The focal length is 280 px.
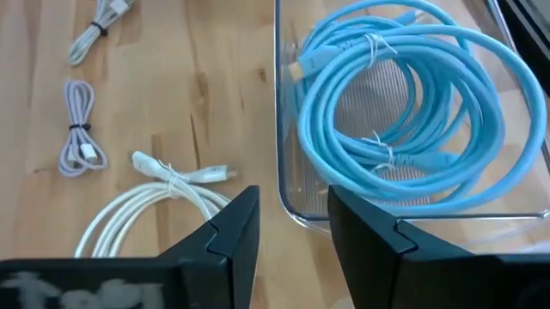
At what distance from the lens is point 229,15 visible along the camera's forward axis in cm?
34.1

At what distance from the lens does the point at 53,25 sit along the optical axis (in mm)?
349

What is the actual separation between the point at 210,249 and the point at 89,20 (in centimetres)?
40.9

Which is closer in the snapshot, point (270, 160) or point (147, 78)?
point (270, 160)

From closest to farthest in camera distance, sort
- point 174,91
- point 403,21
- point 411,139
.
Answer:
point 411,139 < point 403,21 < point 174,91

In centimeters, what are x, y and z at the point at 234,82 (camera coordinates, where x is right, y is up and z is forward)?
(-4.3, 7.8, 30.5)

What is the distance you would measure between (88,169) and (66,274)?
11.14 inches

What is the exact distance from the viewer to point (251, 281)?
0.086 meters

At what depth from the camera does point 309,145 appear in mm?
200

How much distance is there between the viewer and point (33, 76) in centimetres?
32.1

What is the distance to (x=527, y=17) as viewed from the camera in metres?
0.302

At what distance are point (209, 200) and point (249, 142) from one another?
6.9cm

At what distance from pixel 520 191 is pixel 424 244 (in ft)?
0.854

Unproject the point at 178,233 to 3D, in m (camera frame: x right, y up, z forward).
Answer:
(-0.085, -0.072, 0.250)

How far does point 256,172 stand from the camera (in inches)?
10.51

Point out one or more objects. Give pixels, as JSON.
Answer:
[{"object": "coiled light-blue cable", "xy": [404, 103]}]

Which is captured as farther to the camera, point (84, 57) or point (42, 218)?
point (84, 57)

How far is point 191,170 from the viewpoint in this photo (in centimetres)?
27.1
